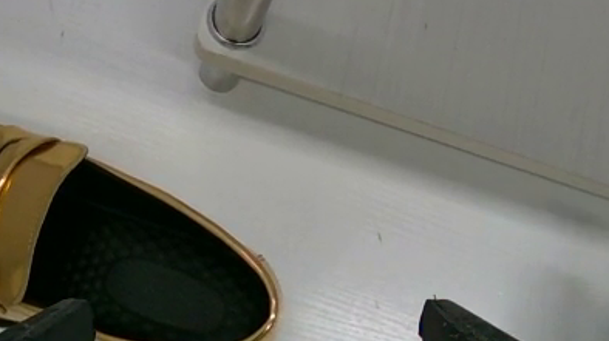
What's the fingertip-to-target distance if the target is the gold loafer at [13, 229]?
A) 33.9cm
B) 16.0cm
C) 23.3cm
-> B) 16.0cm
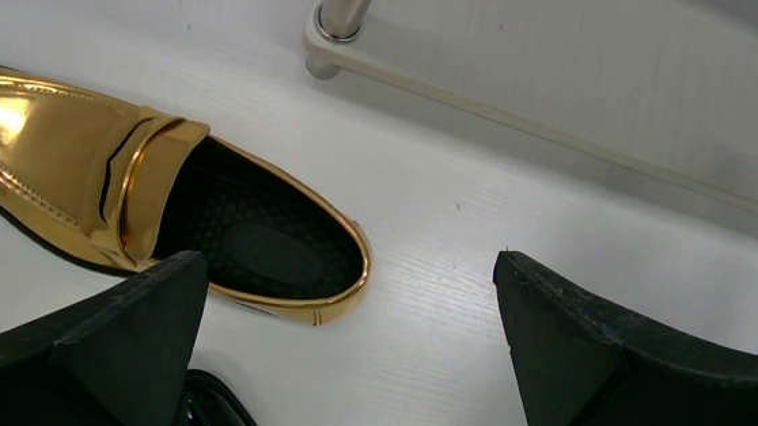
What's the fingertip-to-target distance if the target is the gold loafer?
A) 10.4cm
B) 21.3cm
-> B) 21.3cm
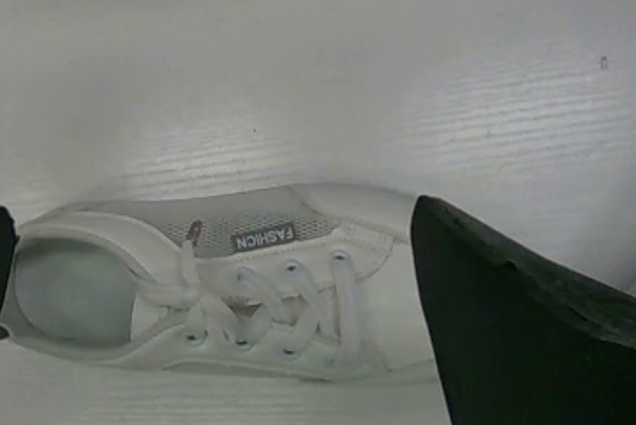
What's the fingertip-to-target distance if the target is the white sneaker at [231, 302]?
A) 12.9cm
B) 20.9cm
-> A) 12.9cm
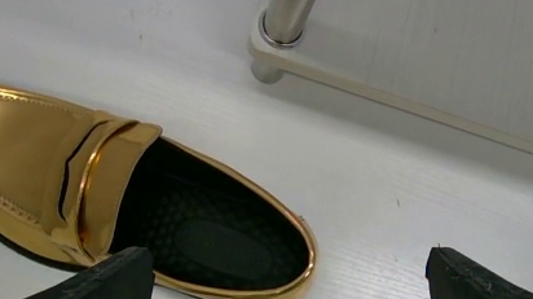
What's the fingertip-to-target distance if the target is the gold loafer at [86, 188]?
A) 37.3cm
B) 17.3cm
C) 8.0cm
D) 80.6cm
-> B) 17.3cm
